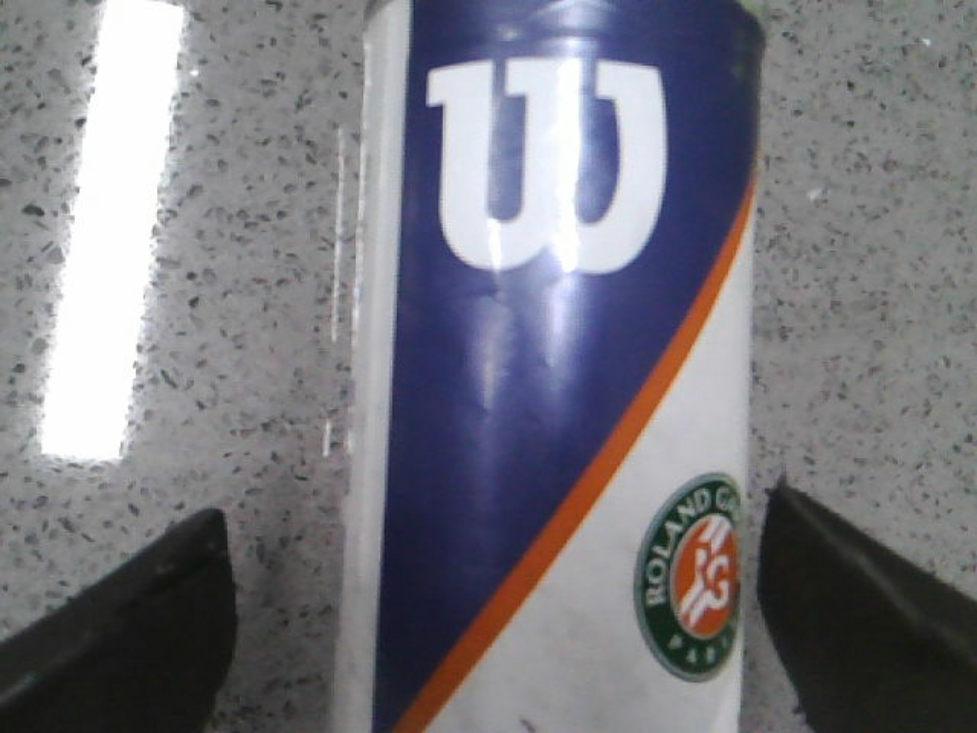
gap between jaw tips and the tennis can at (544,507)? Approximately 0.023 meters.
